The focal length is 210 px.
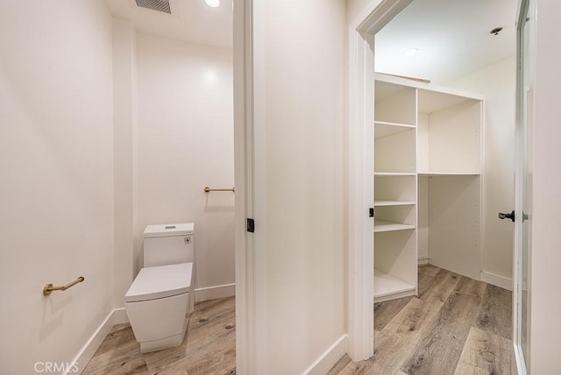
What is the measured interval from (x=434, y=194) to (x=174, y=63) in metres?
3.42

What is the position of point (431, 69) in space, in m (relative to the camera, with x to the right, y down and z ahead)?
(1.78, -1.39, 2.48)

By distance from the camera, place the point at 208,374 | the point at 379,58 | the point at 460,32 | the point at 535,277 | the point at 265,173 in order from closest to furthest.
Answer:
1. the point at 535,277
2. the point at 265,173
3. the point at 208,374
4. the point at 460,32
5. the point at 379,58

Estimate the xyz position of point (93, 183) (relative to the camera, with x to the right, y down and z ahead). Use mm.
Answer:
(-1296, -27, 1460)

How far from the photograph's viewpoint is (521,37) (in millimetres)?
1049

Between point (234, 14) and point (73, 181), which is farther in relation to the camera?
point (73, 181)

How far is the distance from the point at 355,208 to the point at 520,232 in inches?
29.9

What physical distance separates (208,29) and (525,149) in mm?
2330

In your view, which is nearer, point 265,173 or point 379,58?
point 265,173

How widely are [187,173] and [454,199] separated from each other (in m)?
3.14

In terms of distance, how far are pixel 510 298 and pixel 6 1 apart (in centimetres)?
400

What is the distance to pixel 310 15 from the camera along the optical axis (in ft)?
3.75

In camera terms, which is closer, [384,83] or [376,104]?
[384,83]

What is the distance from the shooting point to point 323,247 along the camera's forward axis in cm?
123

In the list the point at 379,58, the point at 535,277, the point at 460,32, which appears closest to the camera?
the point at 535,277

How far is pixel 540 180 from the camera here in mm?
484

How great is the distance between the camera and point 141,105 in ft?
6.37

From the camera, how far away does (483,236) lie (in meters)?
2.39

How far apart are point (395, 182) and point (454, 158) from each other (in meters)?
1.06

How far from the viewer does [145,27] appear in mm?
1868

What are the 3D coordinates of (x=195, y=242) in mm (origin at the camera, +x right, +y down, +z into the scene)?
(-842, 545, 2098)

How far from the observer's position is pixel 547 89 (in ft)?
1.53

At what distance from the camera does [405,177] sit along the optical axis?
83.8 inches
